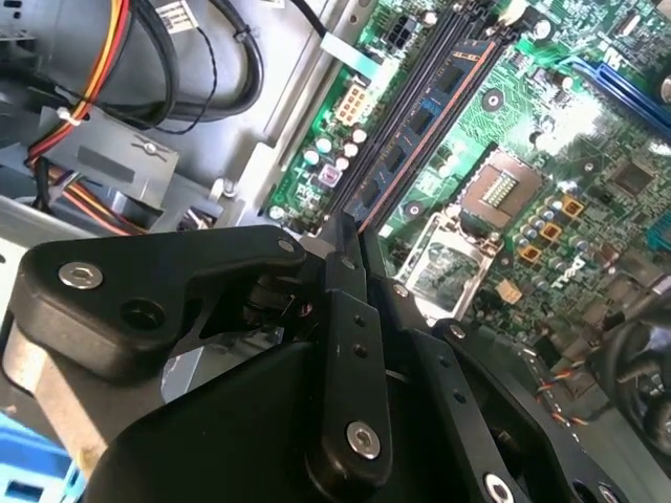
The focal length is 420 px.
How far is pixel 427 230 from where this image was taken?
258 millimetres

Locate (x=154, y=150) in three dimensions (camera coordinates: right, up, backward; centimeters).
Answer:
(-8.4, 4.7, -19.3)

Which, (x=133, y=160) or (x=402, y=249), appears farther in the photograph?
(x=402, y=249)

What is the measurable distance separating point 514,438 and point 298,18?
0.216 m

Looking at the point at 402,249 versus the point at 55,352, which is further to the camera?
the point at 402,249

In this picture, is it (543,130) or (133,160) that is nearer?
(133,160)

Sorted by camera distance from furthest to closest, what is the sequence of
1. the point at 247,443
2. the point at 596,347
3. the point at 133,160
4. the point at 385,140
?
the point at 596,347 > the point at 385,140 > the point at 133,160 > the point at 247,443

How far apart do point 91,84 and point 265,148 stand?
93 millimetres

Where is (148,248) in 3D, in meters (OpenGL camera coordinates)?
(-0.037, 0.000, -0.083)

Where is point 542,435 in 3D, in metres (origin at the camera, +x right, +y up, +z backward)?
(0.044, -0.039, -0.086)

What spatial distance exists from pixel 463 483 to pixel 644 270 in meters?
0.281

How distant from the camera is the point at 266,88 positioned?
23.4 cm

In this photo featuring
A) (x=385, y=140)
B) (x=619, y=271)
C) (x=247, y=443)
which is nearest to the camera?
(x=247, y=443)

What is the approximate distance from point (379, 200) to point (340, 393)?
0.101 m

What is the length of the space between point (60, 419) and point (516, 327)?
0.302 m

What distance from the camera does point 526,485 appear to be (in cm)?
8.3

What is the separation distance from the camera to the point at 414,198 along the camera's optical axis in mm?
254

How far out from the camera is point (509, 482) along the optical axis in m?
0.066

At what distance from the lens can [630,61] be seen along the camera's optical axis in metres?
0.218

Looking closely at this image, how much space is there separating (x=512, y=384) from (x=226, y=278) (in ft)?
0.238

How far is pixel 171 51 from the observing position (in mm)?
197

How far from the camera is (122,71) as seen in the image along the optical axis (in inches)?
8.88

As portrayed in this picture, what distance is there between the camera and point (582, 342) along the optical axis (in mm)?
282
